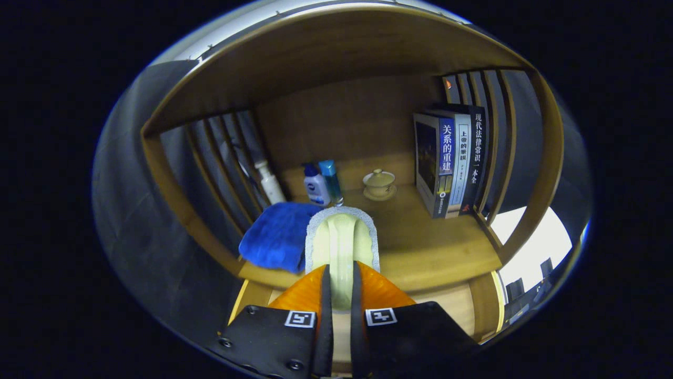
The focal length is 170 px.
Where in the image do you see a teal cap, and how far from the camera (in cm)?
(327, 167), 41.9 cm

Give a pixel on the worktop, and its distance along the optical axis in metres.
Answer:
(431, 242), 0.306 metres

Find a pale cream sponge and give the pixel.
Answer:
[342,242]

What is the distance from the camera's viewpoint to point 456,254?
0.260m

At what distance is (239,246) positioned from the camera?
1.083ft

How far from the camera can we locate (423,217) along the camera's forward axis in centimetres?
37.7

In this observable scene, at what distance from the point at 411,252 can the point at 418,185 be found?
24.9cm

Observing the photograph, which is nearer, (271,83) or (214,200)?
(271,83)

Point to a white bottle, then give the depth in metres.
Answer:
(271, 181), 0.455 metres

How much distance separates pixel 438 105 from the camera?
316 mm

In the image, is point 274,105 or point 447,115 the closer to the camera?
point 447,115

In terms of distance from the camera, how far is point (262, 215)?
393 mm

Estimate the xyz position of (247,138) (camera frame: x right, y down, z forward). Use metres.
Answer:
(-0.269, -0.190, 0.416)

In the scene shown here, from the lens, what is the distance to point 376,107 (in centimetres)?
39.5

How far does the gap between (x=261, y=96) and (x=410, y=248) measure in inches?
20.77

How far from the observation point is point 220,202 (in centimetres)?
30.9

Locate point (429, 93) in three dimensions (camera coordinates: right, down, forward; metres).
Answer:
(0.240, -0.318, 0.339)

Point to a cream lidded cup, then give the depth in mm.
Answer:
(379, 183), 431 mm

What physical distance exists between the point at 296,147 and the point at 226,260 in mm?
406

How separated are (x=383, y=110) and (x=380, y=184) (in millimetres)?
231

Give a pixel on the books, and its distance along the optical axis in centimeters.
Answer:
[452,161], 26.9 centimeters

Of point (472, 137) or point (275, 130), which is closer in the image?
point (472, 137)

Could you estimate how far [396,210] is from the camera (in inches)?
16.73
